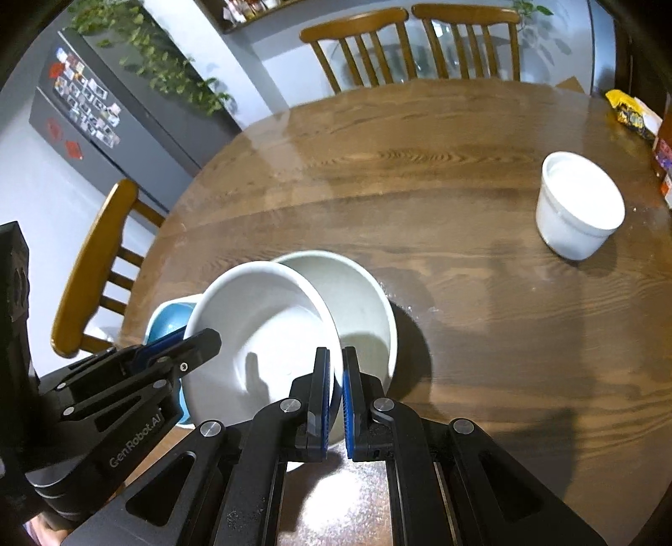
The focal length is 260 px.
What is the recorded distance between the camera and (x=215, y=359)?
0.159 metres

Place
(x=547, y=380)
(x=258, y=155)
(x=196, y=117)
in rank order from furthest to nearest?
(x=196, y=117) > (x=258, y=155) > (x=547, y=380)

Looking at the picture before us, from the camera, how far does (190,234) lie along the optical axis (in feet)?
1.223

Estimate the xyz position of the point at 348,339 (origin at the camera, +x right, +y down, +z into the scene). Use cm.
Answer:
(1.1, 3.8, 19.0)

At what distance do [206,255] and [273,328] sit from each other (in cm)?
22.0

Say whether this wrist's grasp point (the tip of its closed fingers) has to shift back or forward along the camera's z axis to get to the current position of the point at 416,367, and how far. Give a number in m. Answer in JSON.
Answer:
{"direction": "forward", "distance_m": 0.046}

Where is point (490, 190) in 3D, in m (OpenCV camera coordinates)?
(0.156, -0.096, 0.211)

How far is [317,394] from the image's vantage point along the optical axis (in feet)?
0.275

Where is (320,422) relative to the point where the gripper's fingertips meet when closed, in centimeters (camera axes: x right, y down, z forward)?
(-0.5, 0.6, -5.6)

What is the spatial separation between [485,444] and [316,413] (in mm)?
53

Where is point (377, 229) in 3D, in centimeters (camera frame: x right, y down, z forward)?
(4.2, -5.5, 24.0)

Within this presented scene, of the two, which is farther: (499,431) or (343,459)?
(343,459)

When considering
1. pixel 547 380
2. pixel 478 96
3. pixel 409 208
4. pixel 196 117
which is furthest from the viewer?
pixel 196 117

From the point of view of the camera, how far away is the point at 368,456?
0.217 ft

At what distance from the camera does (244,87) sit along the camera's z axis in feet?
2.974

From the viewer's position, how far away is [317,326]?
6.16 inches

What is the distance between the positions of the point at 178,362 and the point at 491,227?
0.829 ft

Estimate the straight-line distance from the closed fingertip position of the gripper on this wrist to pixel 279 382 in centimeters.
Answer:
5.4

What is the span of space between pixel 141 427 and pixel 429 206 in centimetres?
26.5

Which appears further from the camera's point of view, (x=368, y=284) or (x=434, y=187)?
(x=434, y=187)

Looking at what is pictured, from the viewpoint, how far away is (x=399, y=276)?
8.31 inches

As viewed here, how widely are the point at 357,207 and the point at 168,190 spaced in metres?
1.235

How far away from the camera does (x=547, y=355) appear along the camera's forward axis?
0.138 meters

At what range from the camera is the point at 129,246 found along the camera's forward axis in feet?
4.213

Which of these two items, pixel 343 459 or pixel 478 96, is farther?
pixel 478 96

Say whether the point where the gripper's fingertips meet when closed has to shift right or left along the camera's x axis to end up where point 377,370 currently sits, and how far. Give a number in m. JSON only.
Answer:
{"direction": "right", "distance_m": 0.029}

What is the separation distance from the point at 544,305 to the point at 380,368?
0.140 meters
